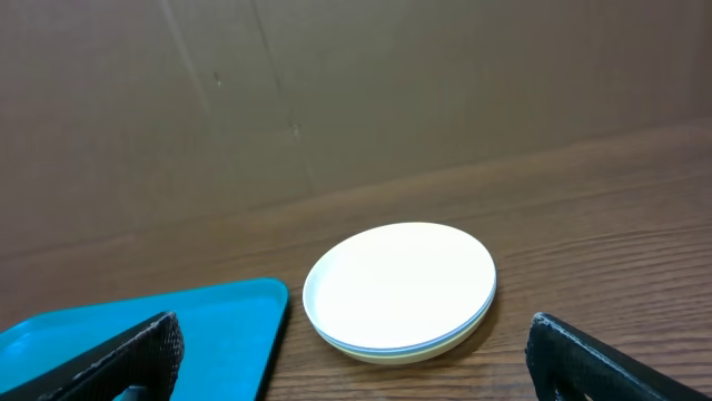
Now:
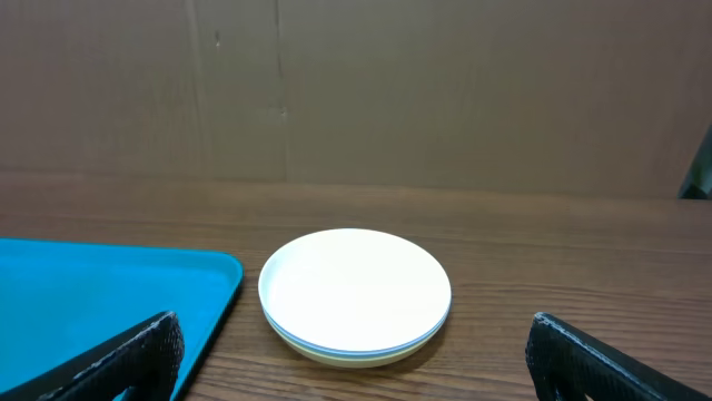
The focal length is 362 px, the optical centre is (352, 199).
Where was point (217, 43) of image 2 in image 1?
[218, 83]
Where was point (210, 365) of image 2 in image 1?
[275, 387]
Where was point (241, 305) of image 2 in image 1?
[294, 324]
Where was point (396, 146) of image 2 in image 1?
[411, 134]
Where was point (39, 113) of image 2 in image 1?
[84, 189]
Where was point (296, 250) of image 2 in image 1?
[333, 259]
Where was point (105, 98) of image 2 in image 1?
[134, 161]
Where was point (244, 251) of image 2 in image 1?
[287, 271]
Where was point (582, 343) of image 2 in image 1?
on the gripper
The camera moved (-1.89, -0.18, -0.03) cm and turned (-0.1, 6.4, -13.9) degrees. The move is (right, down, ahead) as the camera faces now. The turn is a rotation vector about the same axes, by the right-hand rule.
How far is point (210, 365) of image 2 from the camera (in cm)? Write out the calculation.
Same point in image 1: (275, 387)
Lens distortion: small
Without the rotation = (275, 387) rotated by (0.1, -6.4, 13.9) degrees = (187, 363)
Parallax in x = 187 - 210 = -23 px
Pixels from centre = 187 - 352 = -165 px
Depth = (focal length * move right - pixels from centre * move ahead) / parallax = (362 * (-1.89) - (-165) * (-0.03)) / (-23) = (-684.18 - 4.95) / (-23) = -689.13 / (-23) = 30.0 cm
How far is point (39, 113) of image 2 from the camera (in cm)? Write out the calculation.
Same point in image 1: (84, 189)
Lens distortion: small
Without the rotation = (84, 189) rotated by (0.1, -6.4, 13.9) degrees = (28, 112)
Parallax in x = 28 - 39 = -11 px
Pixels from centre = 28 - 352 = -324 px
Depth = (focal length * move right - pixels from centre * move ahead) / parallax = (362 * (-1.89) - (-324) * (-0.03)) / (-11) = (-684.18 - 9.72) / (-11) = -693.9 / (-11) = 63.1 cm
